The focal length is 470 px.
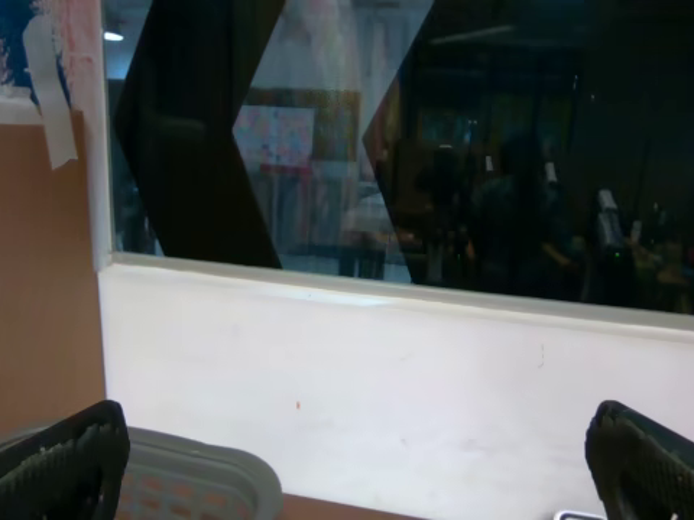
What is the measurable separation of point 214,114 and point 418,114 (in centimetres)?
31.0

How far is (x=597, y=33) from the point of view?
59.9 cm

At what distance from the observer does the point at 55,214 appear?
683 mm

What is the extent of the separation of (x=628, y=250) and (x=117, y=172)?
2.603 ft

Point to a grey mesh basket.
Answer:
(201, 478)

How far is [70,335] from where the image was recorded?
730mm

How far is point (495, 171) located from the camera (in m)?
0.661

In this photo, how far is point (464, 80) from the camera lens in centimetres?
64.3

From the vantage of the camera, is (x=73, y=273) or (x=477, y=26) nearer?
(x=477, y=26)

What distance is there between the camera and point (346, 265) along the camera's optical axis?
732mm

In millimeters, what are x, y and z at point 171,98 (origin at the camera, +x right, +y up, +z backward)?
(-272, 250, -731)

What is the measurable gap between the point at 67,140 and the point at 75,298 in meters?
0.239

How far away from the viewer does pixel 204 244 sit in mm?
772

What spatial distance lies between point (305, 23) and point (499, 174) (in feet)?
1.145

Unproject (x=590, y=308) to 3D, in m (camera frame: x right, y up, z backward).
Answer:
(0.352, -0.070, -0.668)

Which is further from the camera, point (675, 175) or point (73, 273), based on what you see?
point (73, 273)

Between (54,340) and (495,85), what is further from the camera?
(54,340)

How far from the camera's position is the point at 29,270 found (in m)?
0.648
